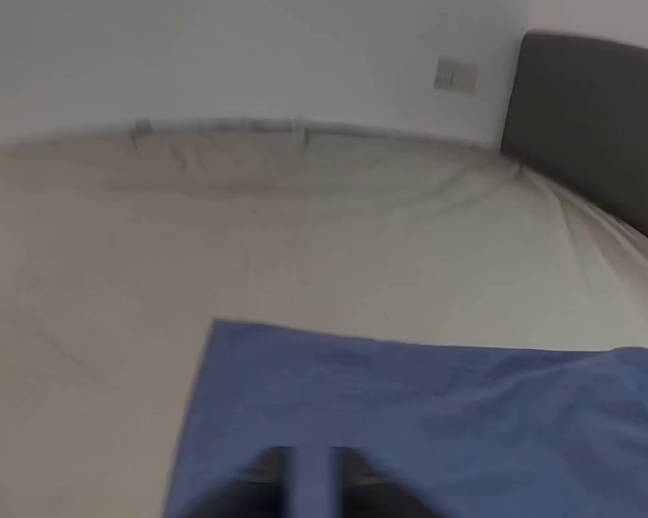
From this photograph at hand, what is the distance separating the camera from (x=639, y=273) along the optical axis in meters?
0.565

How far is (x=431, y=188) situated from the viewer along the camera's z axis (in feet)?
2.506

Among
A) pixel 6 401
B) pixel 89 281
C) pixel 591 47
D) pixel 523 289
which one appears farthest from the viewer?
pixel 591 47

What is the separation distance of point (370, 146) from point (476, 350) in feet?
2.576

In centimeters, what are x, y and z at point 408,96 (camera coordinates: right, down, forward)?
(29.3, -56.2, 120.3)

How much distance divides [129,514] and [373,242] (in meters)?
0.435

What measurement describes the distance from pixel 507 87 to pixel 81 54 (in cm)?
146.5

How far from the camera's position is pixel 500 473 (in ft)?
0.770

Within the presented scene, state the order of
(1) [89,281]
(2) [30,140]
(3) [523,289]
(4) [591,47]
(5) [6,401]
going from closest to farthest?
(5) [6,401]
(1) [89,281]
(3) [523,289]
(4) [591,47]
(2) [30,140]

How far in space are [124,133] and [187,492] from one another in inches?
42.39

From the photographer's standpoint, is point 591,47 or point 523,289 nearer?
point 523,289

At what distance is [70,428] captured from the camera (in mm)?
221

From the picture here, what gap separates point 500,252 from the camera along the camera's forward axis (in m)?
0.548

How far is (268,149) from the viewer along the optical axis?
2.904 feet

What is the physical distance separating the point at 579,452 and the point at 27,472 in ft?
1.451

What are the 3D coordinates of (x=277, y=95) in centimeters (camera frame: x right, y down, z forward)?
(-14.2, -52.0, 111.5)

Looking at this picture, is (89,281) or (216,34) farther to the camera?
(216,34)

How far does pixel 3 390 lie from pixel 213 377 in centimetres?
19.6

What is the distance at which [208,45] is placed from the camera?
0.981 meters

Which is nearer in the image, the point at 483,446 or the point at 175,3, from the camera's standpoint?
the point at 483,446

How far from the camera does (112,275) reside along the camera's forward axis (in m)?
0.393

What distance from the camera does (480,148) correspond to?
123.8 cm

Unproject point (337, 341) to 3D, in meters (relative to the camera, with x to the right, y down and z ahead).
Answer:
(0.013, 0.077, 0.345)
